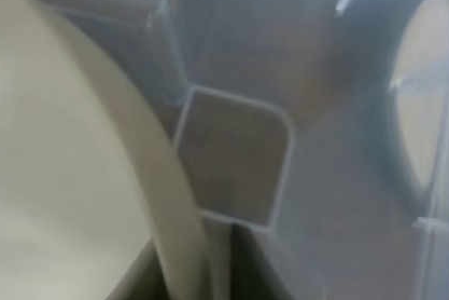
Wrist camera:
- What distance lies between the container at [254, 108] and the tips of the gripper in cm?
- around 14.1 centimetres
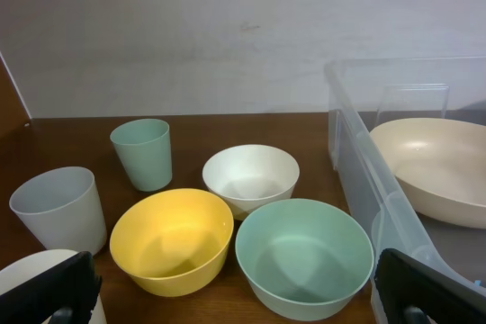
- What distance lies between the container at [304, 252] and the tips of the gripper in cm?
- around 22.9 centimetres
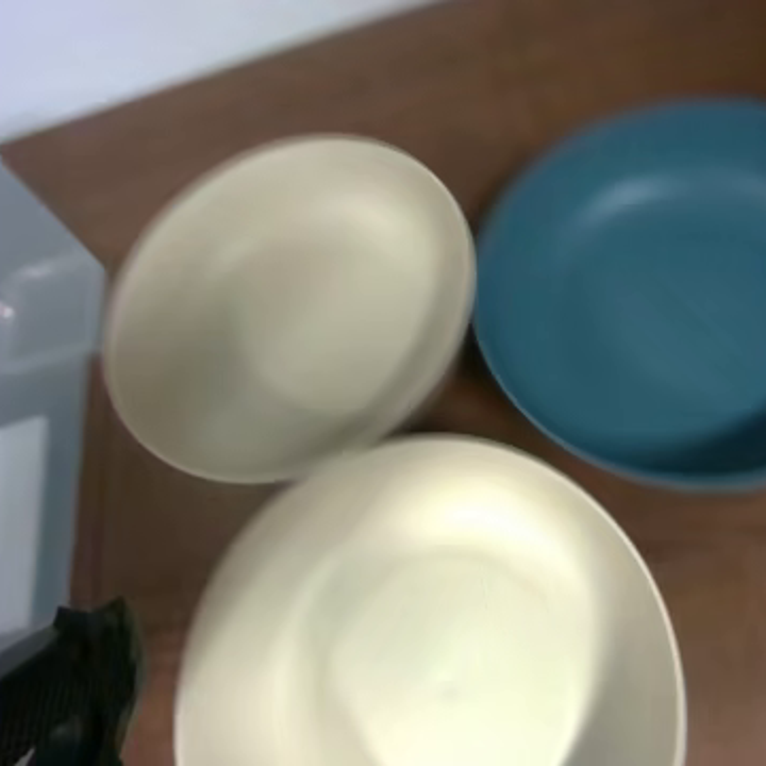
- What distance lies between the blue bowl at [707, 305] and the tips of the gripper in cm?
- around 29.0 centimetres
